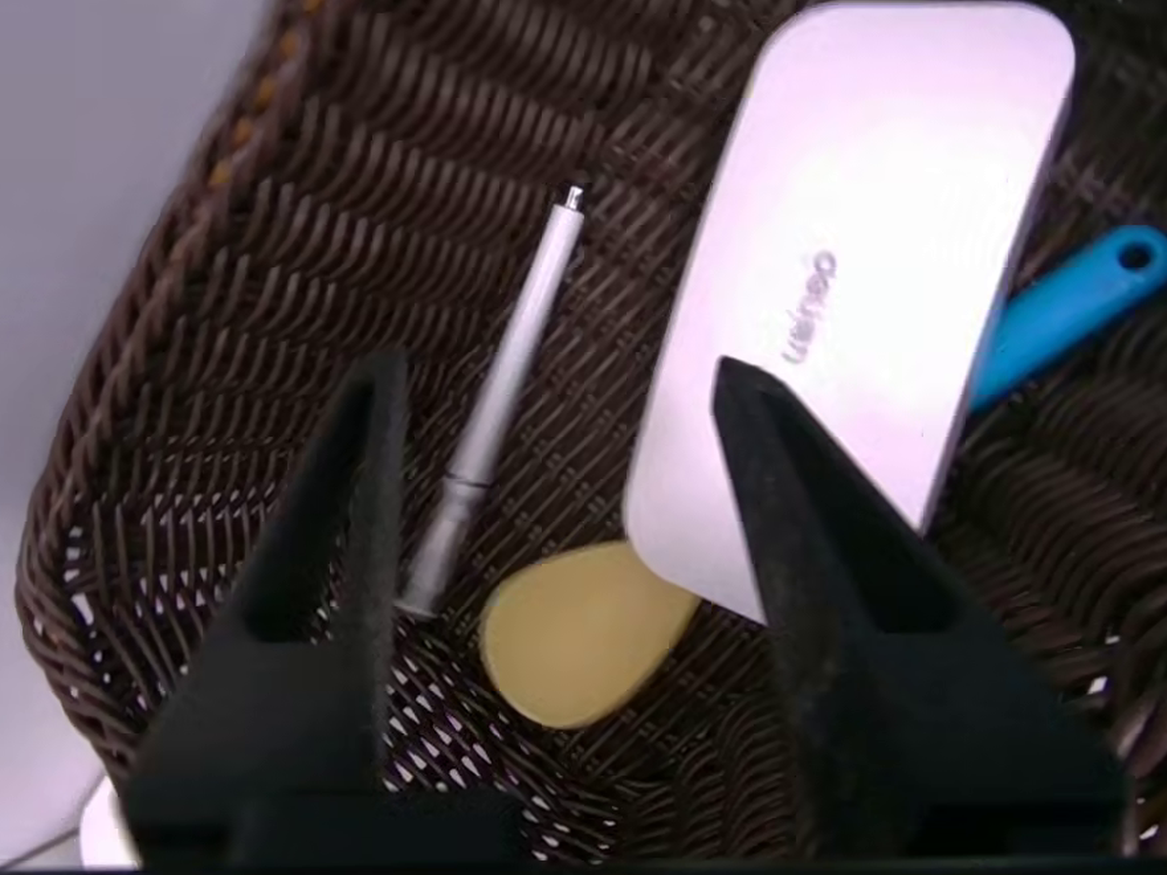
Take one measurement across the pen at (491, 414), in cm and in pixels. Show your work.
True size: about 13.9 cm
Edges: (413, 616), (580, 189)
Apparent size = sqrt((580 - 413)^2 + (616 - 189)^2) = 458 px
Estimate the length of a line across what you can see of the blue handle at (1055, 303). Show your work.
True size: about 1.5 cm
Edges: (1040, 280), (1081, 341)
Apparent size = sqrt((1081 - 1040)^2 + (341 - 280)^2) = 73 px
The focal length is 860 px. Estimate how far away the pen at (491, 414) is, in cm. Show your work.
Distance = focal length * true size / apparent size = 860 * 13.9 / 458 = 26.1 cm
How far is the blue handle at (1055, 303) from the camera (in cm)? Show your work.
Distance = focal length * true size / apparent size = 860 * 1.5 / 73 = 17.7 cm
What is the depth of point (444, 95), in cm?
19.5
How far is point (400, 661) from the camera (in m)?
0.260
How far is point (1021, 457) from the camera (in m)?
0.182
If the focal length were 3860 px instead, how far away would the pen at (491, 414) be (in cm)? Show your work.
Distance = focal length * true size / apparent size = 3860 * 13.9 / 458 = 117.1 cm
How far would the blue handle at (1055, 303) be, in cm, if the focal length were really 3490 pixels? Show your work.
Distance = focal length * true size / apparent size = 3490 * 1.5 / 73 = 71.7 cm
